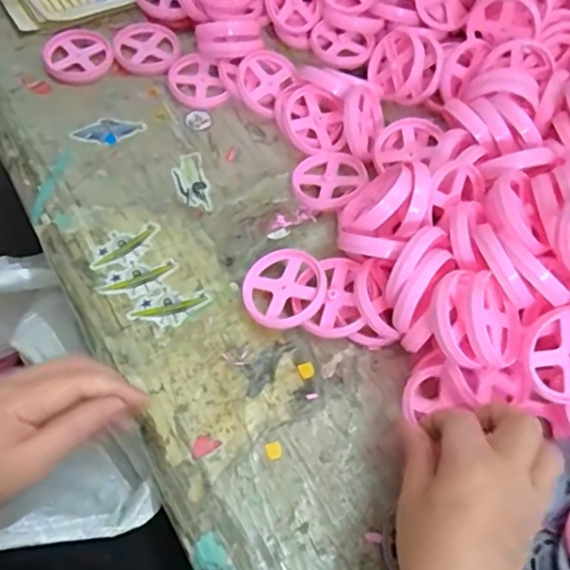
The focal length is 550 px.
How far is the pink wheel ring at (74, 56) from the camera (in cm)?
54.3
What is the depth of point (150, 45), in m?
0.550
